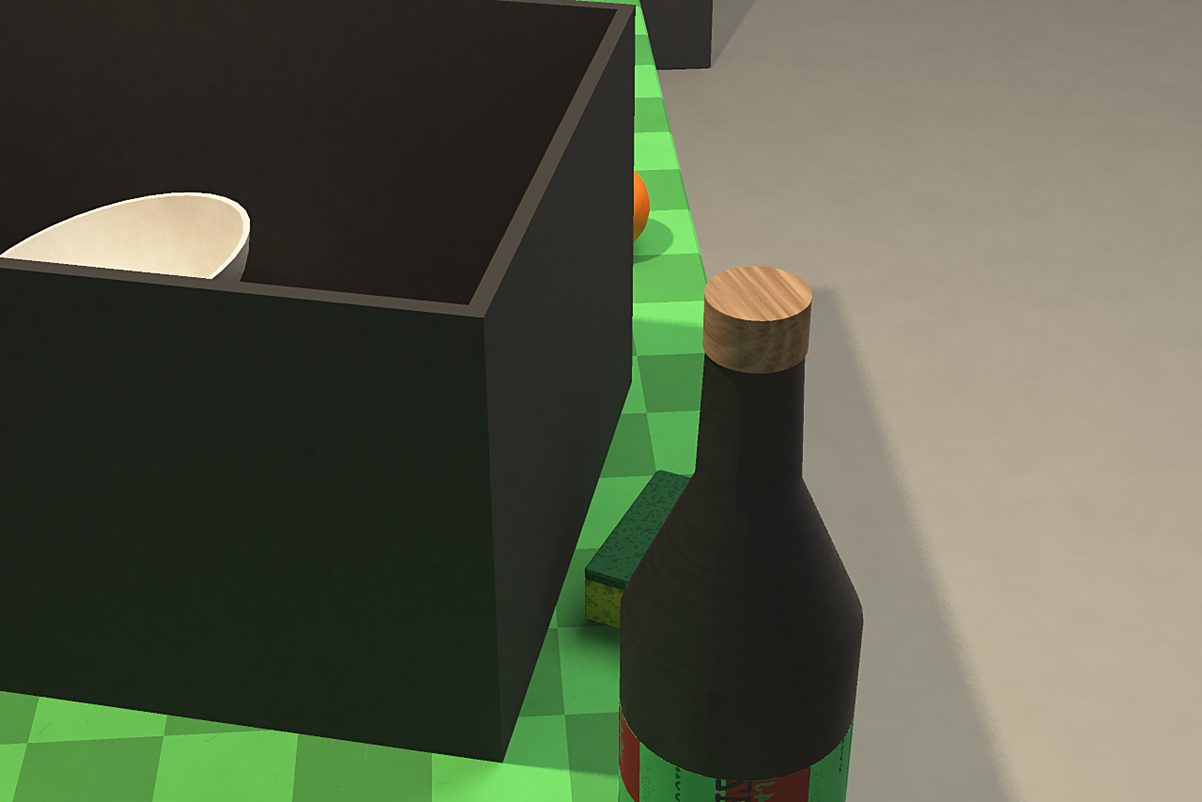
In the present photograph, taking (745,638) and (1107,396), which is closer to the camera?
(745,638)

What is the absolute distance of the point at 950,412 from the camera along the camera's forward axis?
222.8cm

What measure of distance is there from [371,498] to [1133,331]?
6.029 feet

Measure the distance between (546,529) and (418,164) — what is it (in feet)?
0.799

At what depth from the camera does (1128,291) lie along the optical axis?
246.5 centimetres

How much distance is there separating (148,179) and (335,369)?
0.370m

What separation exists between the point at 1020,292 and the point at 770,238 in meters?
0.354

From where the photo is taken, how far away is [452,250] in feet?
3.267

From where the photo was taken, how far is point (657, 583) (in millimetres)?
559

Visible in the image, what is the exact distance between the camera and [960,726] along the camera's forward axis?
1.783m

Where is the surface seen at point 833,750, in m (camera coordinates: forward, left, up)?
(0.580, -0.073, -0.109)

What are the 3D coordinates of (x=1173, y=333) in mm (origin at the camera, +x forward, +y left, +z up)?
(2377, -733, 86)

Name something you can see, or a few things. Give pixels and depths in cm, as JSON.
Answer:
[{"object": "bottle", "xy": [742, 585], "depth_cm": 54.3}]

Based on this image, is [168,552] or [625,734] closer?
[625,734]

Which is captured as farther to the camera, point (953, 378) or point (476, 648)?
point (953, 378)

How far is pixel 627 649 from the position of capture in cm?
57.2

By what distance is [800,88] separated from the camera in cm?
300.4

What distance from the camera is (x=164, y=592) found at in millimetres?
768
